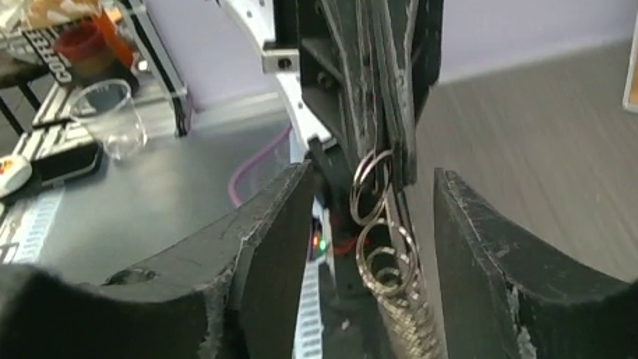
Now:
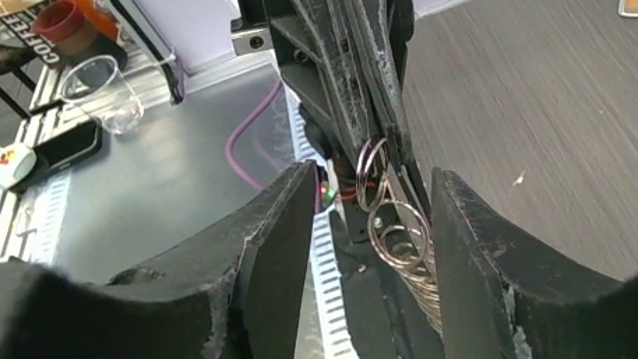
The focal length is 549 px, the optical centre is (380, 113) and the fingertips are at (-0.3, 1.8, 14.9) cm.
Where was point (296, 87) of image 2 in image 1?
[314, 109]
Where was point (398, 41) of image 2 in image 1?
[420, 82]
